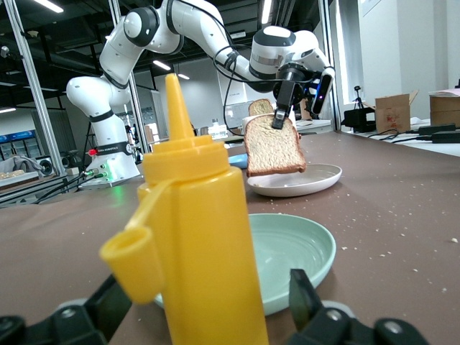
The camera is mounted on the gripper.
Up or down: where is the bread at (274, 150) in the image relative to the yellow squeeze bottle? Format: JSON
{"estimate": "up"}
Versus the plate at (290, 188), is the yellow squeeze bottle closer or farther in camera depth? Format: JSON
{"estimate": "closer"}
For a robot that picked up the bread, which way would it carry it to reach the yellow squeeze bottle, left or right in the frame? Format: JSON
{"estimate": "left"}
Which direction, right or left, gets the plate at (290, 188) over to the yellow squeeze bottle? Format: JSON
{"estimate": "left"}
